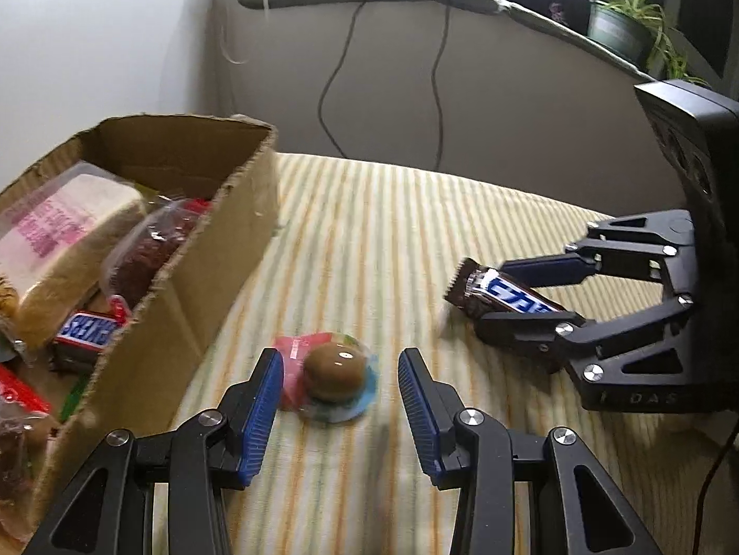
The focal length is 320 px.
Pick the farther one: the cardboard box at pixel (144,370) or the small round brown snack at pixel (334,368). The small round brown snack.
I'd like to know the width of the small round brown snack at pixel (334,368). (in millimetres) Approximately 24 millimetres.
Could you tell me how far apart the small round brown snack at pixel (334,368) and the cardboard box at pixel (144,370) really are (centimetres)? Approximately 6.9 centimetres.
